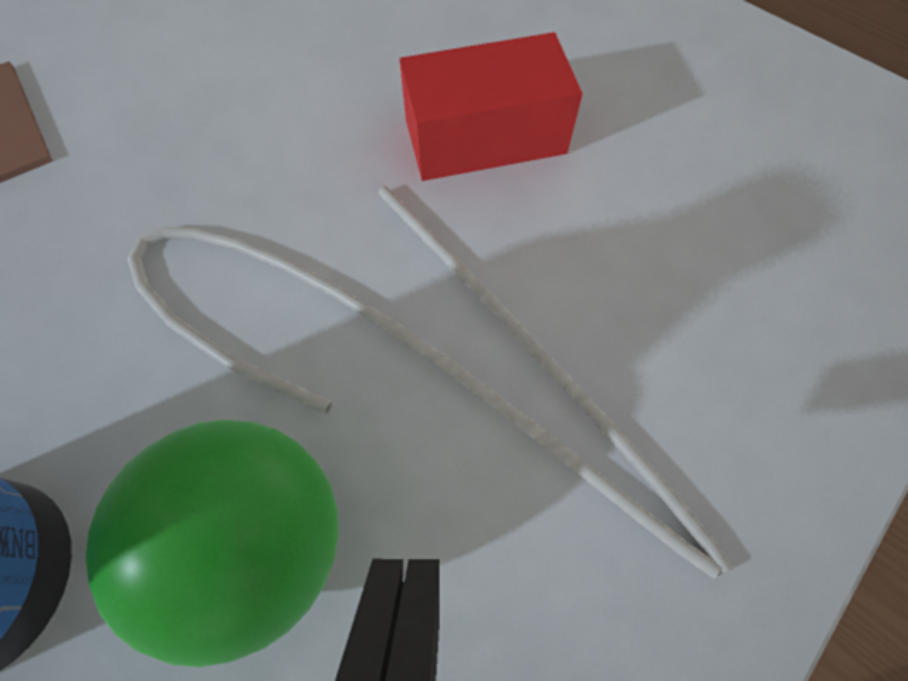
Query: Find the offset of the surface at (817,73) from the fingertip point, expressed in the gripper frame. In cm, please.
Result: 16.4 cm right / 14.1 cm up / 16.4 cm forward
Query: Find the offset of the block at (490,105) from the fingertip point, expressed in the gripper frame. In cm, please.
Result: 2.0 cm right / 11.3 cm up / 11.0 cm forward
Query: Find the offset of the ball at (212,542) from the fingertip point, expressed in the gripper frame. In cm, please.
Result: 4.1 cm left / 0.2 cm up / 1.2 cm forward
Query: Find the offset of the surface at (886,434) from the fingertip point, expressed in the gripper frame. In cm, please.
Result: 14.4 cm right / 0.5 cm up / 8.0 cm forward
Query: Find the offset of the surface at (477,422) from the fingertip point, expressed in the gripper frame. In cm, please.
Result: 1.5 cm right / 0.8 cm up / 8.1 cm forward
